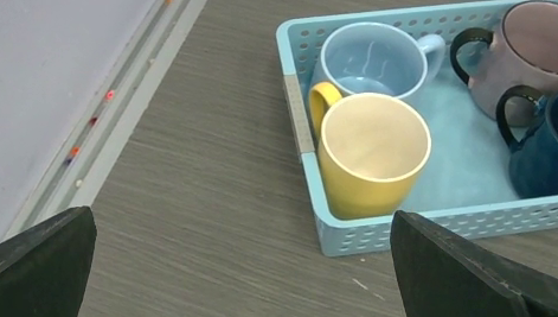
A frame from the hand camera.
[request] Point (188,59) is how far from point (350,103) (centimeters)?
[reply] 22.6 centimetres.
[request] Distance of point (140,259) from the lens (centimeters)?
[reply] 43.1 centimetres.
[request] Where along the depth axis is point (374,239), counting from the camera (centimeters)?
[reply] 40.7 centimetres.
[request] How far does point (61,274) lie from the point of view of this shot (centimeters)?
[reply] 12.2 centimetres.
